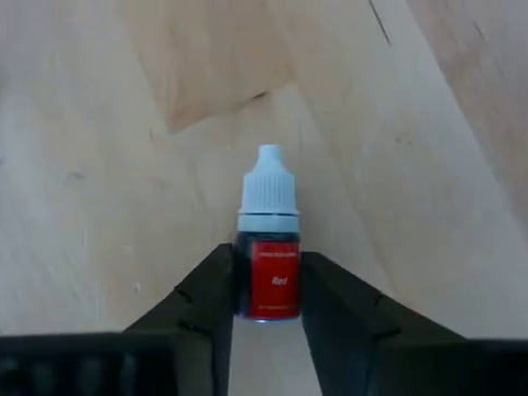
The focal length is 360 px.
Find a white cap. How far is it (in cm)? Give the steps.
Pixel: (268, 210)
Edges: (243, 188), (294, 188)
Apparent size = 294 - 243 = 51 px
Actual size ≈ 1.4 cm
Distance from the camera = focal length × actual size / apparent size = 360 × 1.4 / 51 = 9.9 cm
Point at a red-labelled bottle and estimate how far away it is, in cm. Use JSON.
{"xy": [265, 270], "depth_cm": 9.2}
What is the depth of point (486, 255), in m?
0.11
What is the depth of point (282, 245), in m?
0.09
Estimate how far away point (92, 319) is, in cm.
10.6
